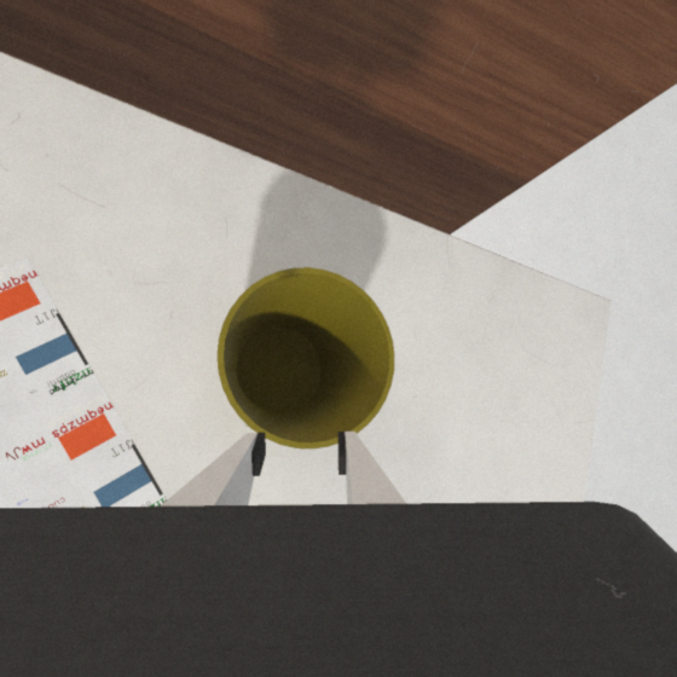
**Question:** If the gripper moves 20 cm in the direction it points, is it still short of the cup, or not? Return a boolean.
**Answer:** False

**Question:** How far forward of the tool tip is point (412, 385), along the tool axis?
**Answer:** 18.3 cm

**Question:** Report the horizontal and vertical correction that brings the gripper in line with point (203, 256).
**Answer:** Left by 7.5 cm, up by 4.7 cm

